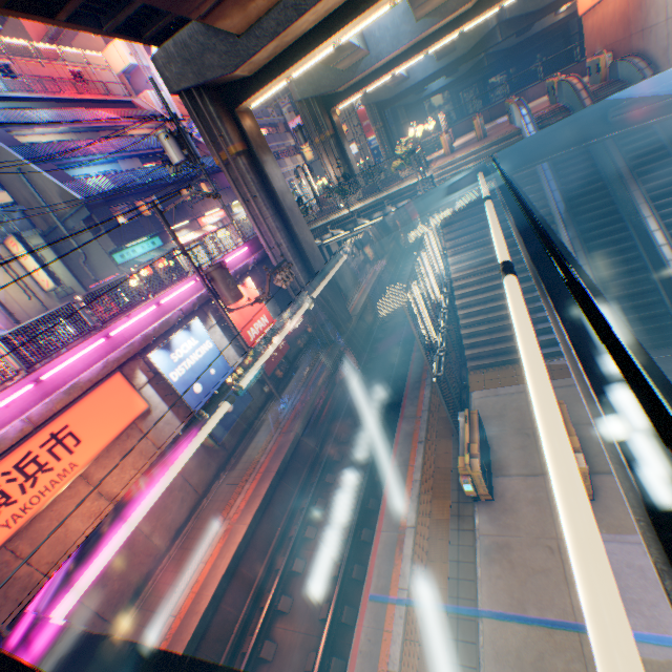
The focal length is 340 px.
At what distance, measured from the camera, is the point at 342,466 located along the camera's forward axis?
42.2 ft

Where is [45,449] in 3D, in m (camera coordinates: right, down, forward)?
(-7.72, 3.03, 8.93)

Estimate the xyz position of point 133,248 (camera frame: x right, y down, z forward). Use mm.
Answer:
(-14578, -6324, 24234)

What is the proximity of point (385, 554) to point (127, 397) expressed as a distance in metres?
9.16

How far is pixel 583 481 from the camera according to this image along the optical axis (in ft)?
22.2

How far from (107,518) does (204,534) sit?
10.8 m

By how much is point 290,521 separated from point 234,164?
50.6ft

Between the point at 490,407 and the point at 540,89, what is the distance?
2757 cm

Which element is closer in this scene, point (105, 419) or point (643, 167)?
point (105, 419)

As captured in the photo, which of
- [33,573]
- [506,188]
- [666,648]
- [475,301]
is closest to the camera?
[506,188]

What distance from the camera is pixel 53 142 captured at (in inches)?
998

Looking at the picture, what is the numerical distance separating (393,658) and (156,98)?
47294 millimetres

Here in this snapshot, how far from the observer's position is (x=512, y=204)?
126 inches

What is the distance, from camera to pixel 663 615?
5.35m

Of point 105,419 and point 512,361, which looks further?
point 512,361

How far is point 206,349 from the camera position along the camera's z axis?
1355 cm

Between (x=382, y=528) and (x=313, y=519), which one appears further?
(x=313, y=519)

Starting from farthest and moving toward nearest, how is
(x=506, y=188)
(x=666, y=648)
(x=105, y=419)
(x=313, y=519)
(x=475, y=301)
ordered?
1. (x=475, y=301)
2. (x=313, y=519)
3. (x=105, y=419)
4. (x=666, y=648)
5. (x=506, y=188)

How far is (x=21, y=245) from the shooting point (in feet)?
61.9

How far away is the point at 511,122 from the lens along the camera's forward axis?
16969mm

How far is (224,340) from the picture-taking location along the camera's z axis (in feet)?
50.4

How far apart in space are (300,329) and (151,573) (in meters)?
13.5

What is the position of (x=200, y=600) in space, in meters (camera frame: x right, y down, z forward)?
(-3.76, 7.29, 9.28)
